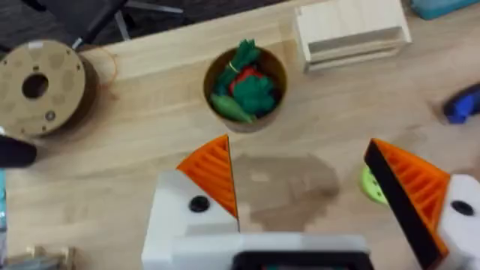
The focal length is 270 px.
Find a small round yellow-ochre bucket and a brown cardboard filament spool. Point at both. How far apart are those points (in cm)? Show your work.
Small round yellow-ochre bucket: at (246, 88), depth ≈ 44.8 cm
Brown cardboard filament spool: at (41, 85), depth ≈ 54.9 cm
Gap across the image ≈ 40.9 cm
Depth gap = 54.9 − 44.8 = 10.1 cm
Distance = √(gap across the image² + depth gap²) = √(40.9² + 10.1²) = 42.1 cm
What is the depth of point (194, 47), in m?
0.570
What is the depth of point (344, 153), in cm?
50.0
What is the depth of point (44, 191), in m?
0.529
